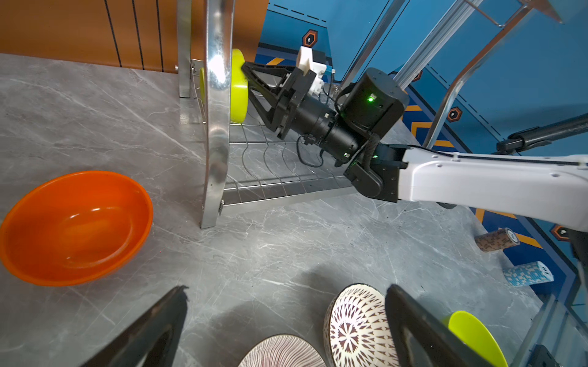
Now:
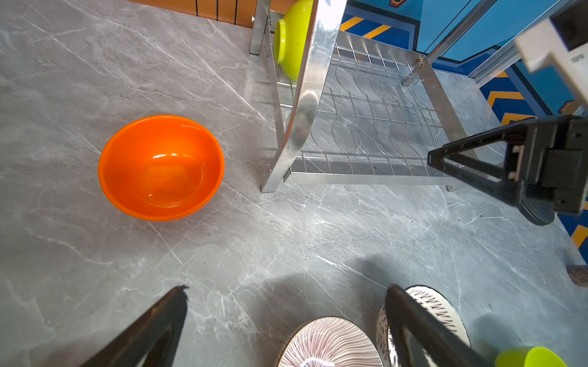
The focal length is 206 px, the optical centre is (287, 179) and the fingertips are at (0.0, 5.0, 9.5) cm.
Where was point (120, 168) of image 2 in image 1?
[28, 236]
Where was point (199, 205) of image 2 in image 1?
[127, 256]
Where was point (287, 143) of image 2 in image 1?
[209, 180]
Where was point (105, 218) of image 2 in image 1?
[13, 296]
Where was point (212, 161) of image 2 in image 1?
[141, 208]
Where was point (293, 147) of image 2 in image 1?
[216, 183]
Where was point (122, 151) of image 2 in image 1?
[29, 218]
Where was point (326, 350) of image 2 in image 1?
out of view
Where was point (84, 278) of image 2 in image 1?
out of view
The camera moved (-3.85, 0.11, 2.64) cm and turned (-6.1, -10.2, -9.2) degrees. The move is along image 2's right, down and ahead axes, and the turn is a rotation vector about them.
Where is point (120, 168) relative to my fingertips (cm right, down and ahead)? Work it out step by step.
Match in image 1: (28, 236)
Lens distortion: small
Without the rotation = (28, 236) rotated by (6.1, 10.2, 9.2) degrees = (105, 174)
Shift in x = 105 - 120 = -15 px
Pixels from centre = 105 - 287 = -182 px
Depth = (focal length * move right - pixels from centre * move ahead) / shift = (206 * (-3.85) - (-182) * 2.64) / (-15) = (-793.1 - (-480.48)) / (-15) = -312.62 / (-15) = 20.8 cm
Right of the camera = (x - centre x) * depth / focal length = (120 - 287) * 20.8 / 206 = -16.9 cm
Down from the camera = (y - centre y) * depth / focal length = (168 - 179) * 20.8 / 206 = -1.1 cm
Offset = (right, down, depth) - fingertips = (-16.9, -1.1, 20.8) - (0.0, 5.0, 9.5) = (-16.9, -6.1, 11.3) cm
If I closed now, would that point be between the fingertips? no
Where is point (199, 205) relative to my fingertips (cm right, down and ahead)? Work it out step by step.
Match in image 1: (127, 256)
Lens distortion: small
Without the rotation = (127, 256) rotated by (6.1, 10.2, 9.2) degrees = (175, 205)
Shift in x = 175 - 199 = -24 px
Pixels from centre = 175 - 287 = -112 px
Depth = (focal length * move right - pixels from centre * move ahead) / shift = (206 * (-3.85) - (-112) * 2.64) / (-24) = (-793.1 - (-295.68)) / (-24) = -497.42 / (-24) = 20.7 cm
Right of the camera ~ -8.8 cm
Down from the camera ~ 2.4 cm
Offset = (right, down, depth) - fingertips = (-8.8, 2.4, 20.7) - (0.0, 5.0, 9.5) = (-8.8, -2.6, 11.2) cm
If I closed now, would that point be between the fingertips? no
